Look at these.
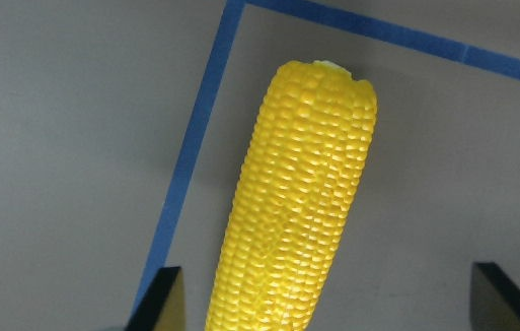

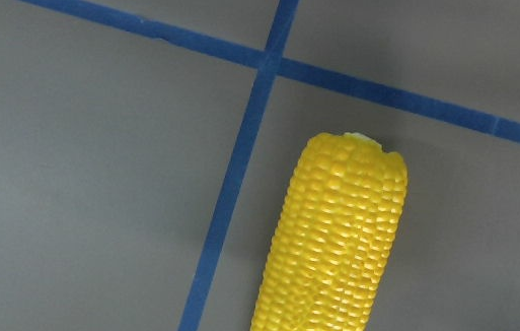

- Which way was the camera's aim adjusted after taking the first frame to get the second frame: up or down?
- up
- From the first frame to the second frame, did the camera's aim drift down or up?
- up
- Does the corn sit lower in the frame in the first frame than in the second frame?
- no
